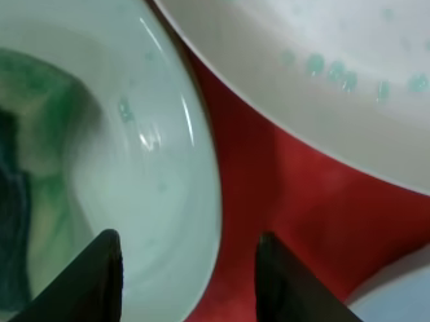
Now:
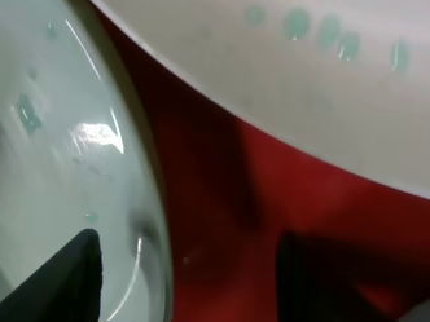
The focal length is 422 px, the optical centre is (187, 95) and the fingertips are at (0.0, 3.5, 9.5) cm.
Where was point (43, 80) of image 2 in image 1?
[139, 87]
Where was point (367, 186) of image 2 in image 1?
[356, 176]
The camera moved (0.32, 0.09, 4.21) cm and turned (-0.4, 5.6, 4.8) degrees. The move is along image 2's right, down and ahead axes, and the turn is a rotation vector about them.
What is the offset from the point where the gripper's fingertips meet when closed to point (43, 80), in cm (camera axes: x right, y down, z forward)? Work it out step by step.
In image 1: (139, 87)
Lens distortion: small
With the camera's turn undone = (139, 87) rotated by (0.4, -5.6, -4.8) degrees = (96, 90)
Parallax in x = 96 − 43 = 53 px
Pixels from centre = 96 − 187 = -91 px
Depth = (focal length × move right − pixels from centre × move ahead) / parallax = (422 × 0.32 − (-91) × 4.21) / 53 = (135.04 − (-383.11)) / 53 = 518.15 / 53 = 9.8 cm
Right of the camera = (x − centre x) × depth / focal length = (43 − 187) × 9.8 / 422 = -3.3 cm
Down from the camera = (y − centre y) × depth / focal length = (80 − 95) × 9.8 / 422 = -0.3 cm
Offset = (right, down, depth) − fingertips = (-3.3, -0.3, 9.8) − (0.0, 3.5, 9.5) = (-3.3, -3.8, 0.3) cm
If I closed now, would that point be between the fingertips? no
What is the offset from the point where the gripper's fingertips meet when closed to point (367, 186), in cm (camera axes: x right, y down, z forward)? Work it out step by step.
In image 1: (356, 176)
Lens distortion: small
With the camera's turn undone = (356, 176) rotated by (0.4, -5.6, -4.8) degrees = (315, 158)
Parallax in x = 315 − 367 = -52 px
Pixels from centre = 315 − 187 = 128 px
Depth = (focal length × move right − pixels from centre × move ahead) / parallax = (422 × 0.32 − 128 × 4.21) / (-52) = (135.04 − 538.88) / (-52) = -403.84 / (-52) = 7.8 cm
Right of the camera = (x − centre x) × depth / focal length = (367 − 187) × 7.8 / 422 = 3.3 cm
Down from the camera = (y − centre y) × depth / focal length = (186 − 95) × 7.8 / 422 = 1.7 cm
Offset = (right, down, depth) − fingertips = (3.3, 1.7, 7.8) − (0.0, 3.5, 9.5) = (3.3, -1.8, -1.7) cm
If I closed now, would that point be between the fingertips? no
